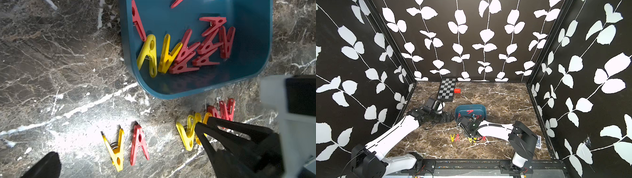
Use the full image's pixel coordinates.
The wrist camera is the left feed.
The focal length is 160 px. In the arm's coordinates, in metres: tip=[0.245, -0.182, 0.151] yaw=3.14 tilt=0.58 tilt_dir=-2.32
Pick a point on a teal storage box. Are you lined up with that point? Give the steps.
Teal storage box: at (256, 3)
Where the gripper would land: (94, 101)
Gap right in the image ≈ 0.260 m
Gap up in the image ≈ 0.139 m
Image right, in the arm's axes = (cos(yaw), sin(yaw)) = (cos(3.14), sin(3.14)) = (-1.000, 0.002)
Image up, in the arm's axes = (-sin(yaw), cos(yaw)) = (-0.002, -1.000)
Move = gap right * image right + gap up * image up = 0.260 * (-1.000, 0.002) + 0.139 * (-0.002, -1.000) = (-0.260, -0.138) m
Goal = tip + move = (0.245, -0.182) + (-0.260, -0.138) = (-0.015, -0.320) m
Length of the move = sqrt((-0.260)^2 + (-0.138)^2) = 0.294 m
Lined up (within 0.02 m)? 0.294 >= 0.02, so no
